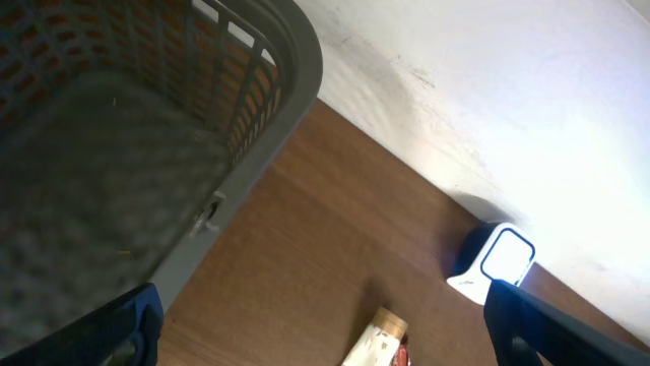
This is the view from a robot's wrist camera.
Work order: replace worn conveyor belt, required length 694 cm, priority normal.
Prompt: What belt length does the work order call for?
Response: The work order calls for a belt length of 694 cm.

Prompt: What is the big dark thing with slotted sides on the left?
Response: An empty plastic basket

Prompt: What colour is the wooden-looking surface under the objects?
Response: The surface is brown.

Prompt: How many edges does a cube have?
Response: Twelve edges

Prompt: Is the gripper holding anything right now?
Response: No, nothing is between its fingers.

Prompt: Which is further off, the white wall seen at x=527, y=92 or the spot seen at x=495, y=261?
Response: spot seen at x=495, y=261

Prompt: Checking: how far is the point at x=298, y=164 from my camera right now? I need it in millimeters. Digits only.
Response: 529

